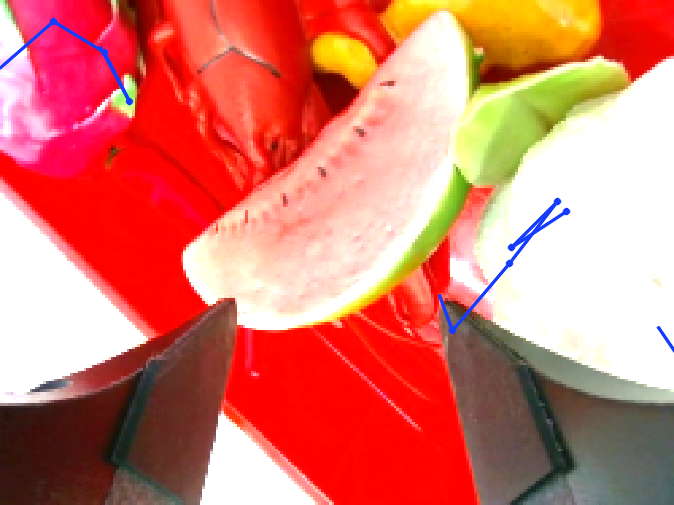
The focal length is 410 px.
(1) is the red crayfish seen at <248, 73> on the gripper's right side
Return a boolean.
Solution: false
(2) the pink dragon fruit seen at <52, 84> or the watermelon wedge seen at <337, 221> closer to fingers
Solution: the watermelon wedge
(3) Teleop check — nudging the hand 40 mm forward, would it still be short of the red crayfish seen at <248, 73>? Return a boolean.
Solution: true
